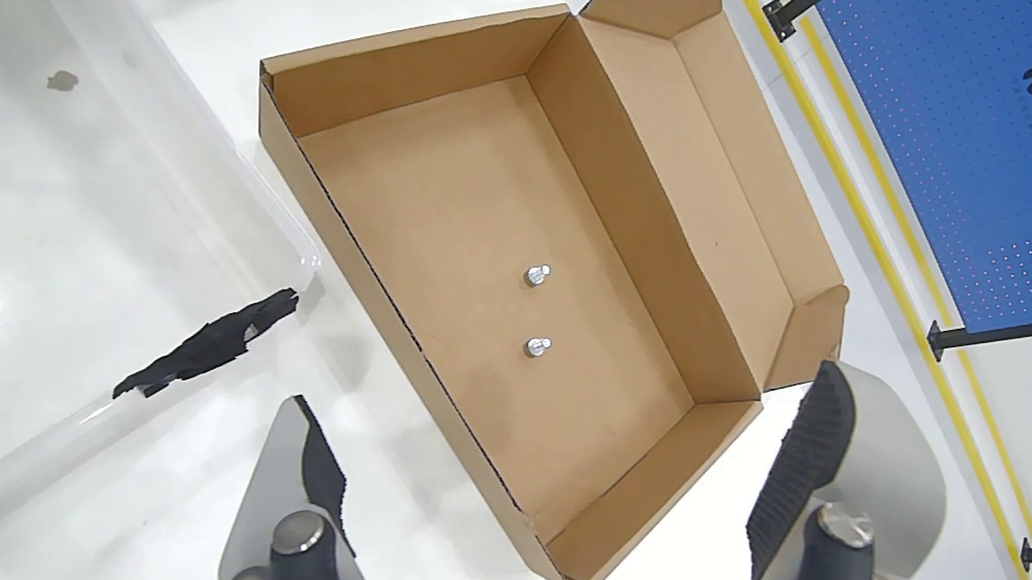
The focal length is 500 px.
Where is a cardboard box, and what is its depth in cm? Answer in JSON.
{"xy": [613, 146], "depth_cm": 37.4}
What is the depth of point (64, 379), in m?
0.23
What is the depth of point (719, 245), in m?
0.45
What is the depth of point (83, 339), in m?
0.24
